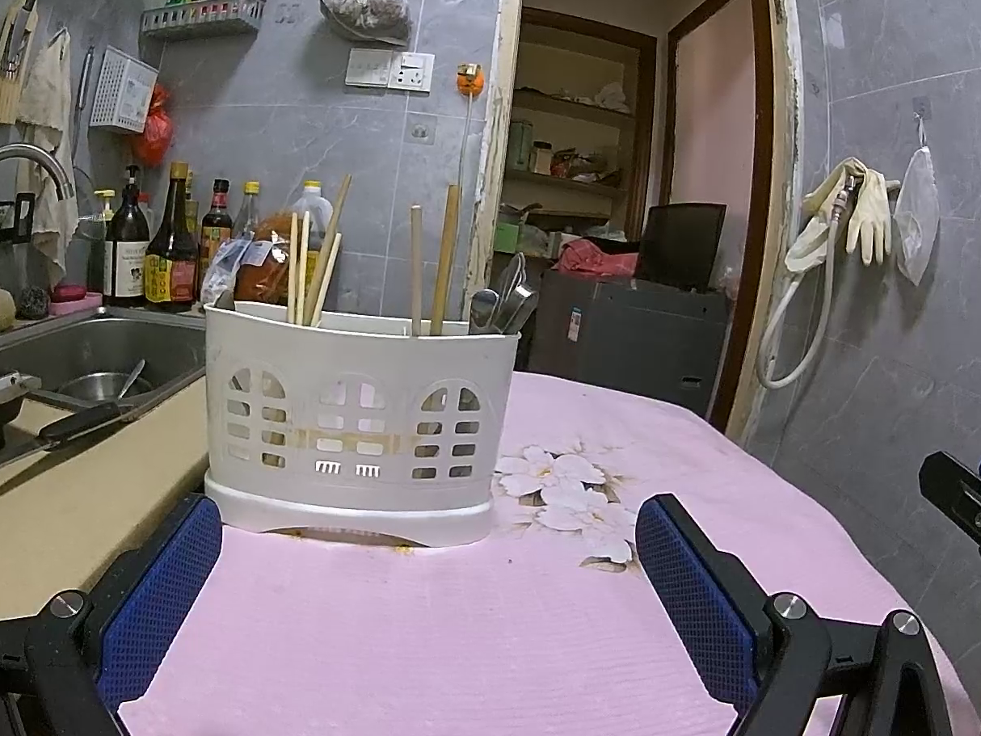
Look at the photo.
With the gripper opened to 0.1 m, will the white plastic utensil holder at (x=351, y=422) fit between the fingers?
No
